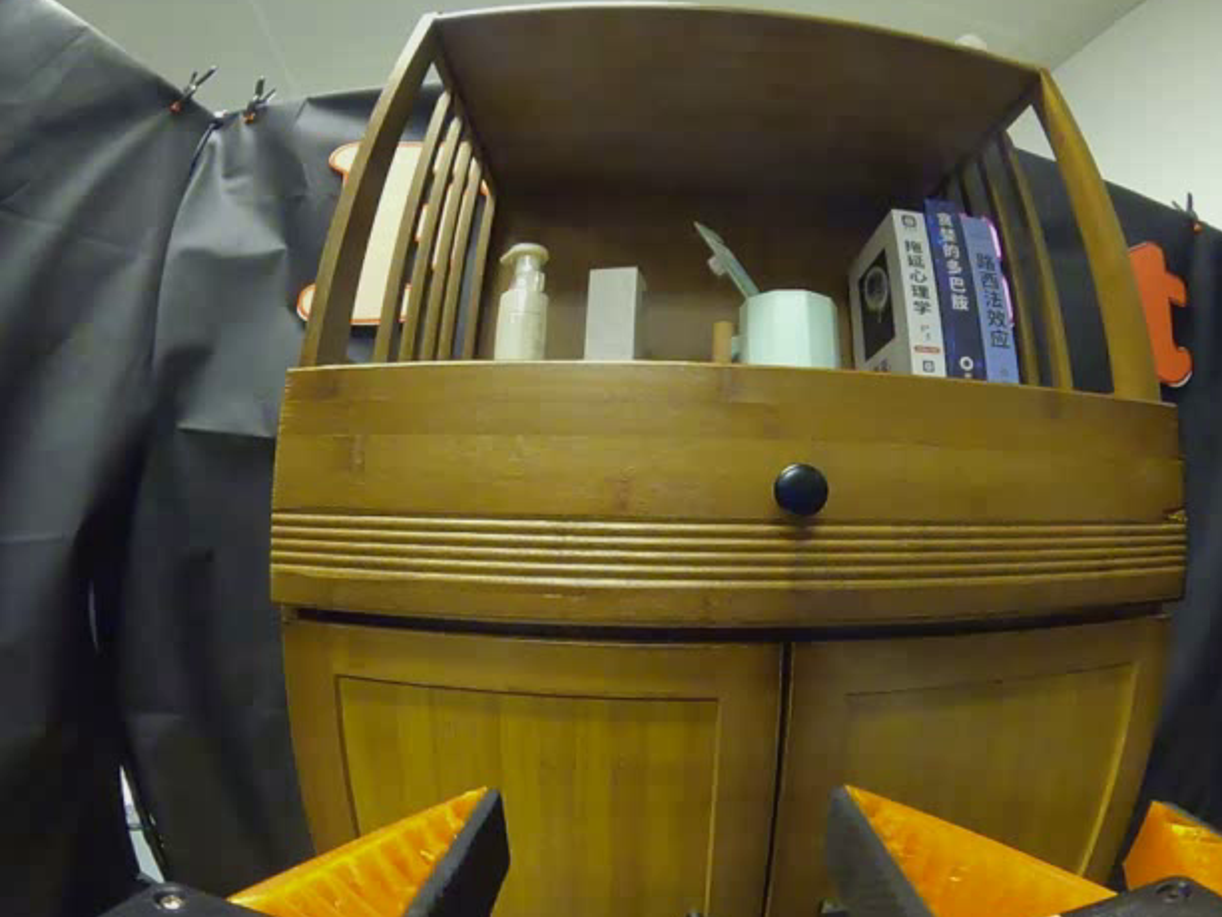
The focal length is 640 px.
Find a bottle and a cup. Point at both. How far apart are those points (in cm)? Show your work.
Bottle: at (521, 302), depth ≈ 53.0 cm
Cup: at (788, 321), depth ≈ 44.4 cm
Offset across the image ≈ 22.5 cm
Depth offset = 53.0 - 44.4 = 8.6 cm
Straight-line distance = √(offset across the image² + depth offset²) = √(22.5² + 8.6²) = 24.1 cm
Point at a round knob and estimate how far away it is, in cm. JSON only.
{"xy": [796, 485], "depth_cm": 28.0}
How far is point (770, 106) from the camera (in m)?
0.507
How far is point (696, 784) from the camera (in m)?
0.305
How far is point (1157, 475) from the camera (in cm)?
29.7
